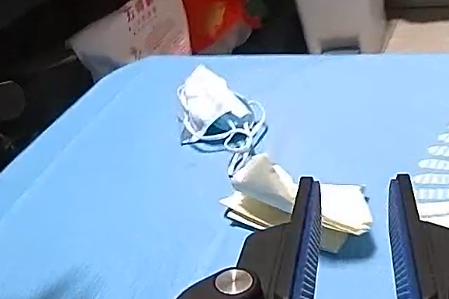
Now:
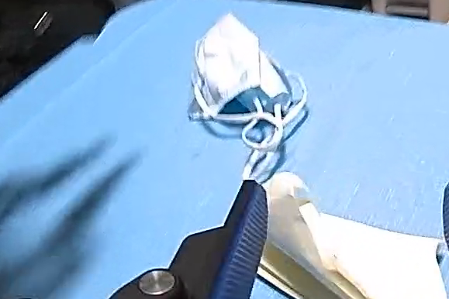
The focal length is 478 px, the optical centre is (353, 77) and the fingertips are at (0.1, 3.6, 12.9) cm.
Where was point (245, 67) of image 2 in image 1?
[219, 101]
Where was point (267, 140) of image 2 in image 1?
[243, 146]
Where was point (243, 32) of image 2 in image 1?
[213, 77]
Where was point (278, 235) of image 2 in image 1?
[253, 185]
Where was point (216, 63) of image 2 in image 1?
[197, 101]
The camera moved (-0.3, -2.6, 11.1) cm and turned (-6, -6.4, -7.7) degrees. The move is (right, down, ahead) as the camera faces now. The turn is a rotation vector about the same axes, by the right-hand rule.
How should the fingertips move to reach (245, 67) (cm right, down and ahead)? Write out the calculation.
In image 1: (219, 101)
Lens distortion: too large to triangulate
Depth by eye ≈ 26.5 cm
Right of the camera = (x - centre x) · depth / focal length = (245 - 353) · 26.5 / 478 = -6.0 cm
Down from the camera = (y - centre y) · depth / focal length = (67 - 77) · 26.5 / 478 = -0.6 cm
Offset = (right, down, depth) - fingertips = (-6.0, -0.6, 26.5) - (0.1, 3.6, 12.9) = (-6.1, -4.2, 13.6) cm
Would closing now pinch that exact spot? no
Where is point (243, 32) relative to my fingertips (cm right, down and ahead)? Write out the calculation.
In image 1: (213, 77)
Lens distortion: too large to triangulate
Depth by eye ≈ 28.5 cm
Right of the camera = (x - centre x) · depth / focal length = (243 - 353) · 28.5 / 478 = -6.6 cm
Down from the camera = (y - centre y) · depth / focal length = (32 - 77) · 28.5 / 478 = -2.7 cm
Offset = (right, down, depth) - fingertips = (-6.6, -2.7, 28.5) - (0.1, 3.6, 12.9) = (-6.7, -6.3, 15.6) cm
Would closing now pinch that exact spot? no
